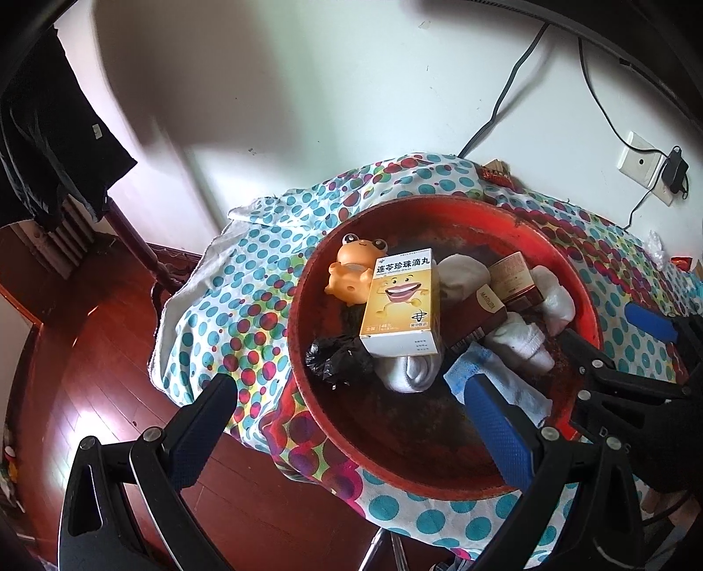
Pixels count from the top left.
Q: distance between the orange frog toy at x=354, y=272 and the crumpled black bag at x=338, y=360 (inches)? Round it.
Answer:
That's roughly 3 inches.
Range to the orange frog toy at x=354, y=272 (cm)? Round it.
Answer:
Around 23 centimeters.
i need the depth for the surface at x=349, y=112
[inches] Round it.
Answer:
It's 15 inches away.
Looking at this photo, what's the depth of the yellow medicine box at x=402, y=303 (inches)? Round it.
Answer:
Its depth is about 7 inches.
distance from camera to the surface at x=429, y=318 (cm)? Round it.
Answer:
About 17 centimeters from the camera.
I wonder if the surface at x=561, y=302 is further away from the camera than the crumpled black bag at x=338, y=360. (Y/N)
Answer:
Y.
